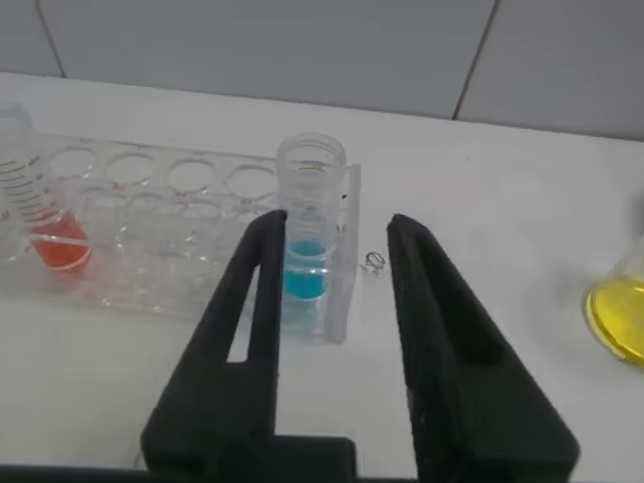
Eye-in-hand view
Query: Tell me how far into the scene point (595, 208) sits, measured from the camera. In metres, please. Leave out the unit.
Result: 0.370
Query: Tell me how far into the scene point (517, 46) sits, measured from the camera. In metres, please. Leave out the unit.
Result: 0.383
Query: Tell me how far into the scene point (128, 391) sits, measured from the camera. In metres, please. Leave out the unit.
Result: 0.236
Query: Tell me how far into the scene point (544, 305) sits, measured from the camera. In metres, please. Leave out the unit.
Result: 0.301
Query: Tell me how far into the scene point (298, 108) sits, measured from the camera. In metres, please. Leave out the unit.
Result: 0.433
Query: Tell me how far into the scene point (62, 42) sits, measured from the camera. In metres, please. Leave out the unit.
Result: 0.407
